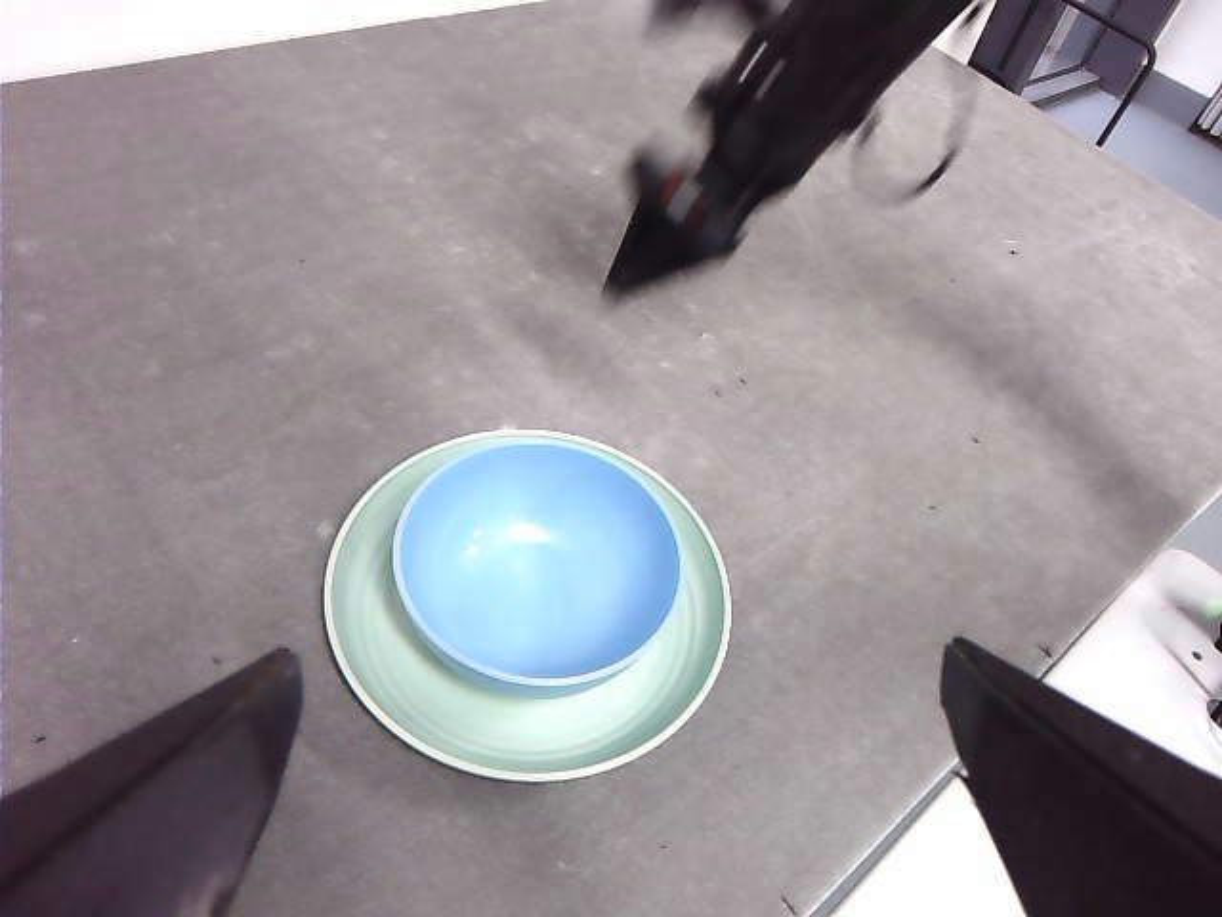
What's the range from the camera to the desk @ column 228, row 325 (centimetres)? Roughly 53.9 centimetres from the viewpoint.
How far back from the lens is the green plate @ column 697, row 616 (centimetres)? About 45.6 centimetres from the camera.
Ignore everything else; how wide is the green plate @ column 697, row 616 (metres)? That'd be about 0.205 metres.
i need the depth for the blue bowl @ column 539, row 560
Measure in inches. I'd say 18.2 inches.
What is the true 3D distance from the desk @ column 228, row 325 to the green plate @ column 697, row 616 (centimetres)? About 33.9 centimetres apart.
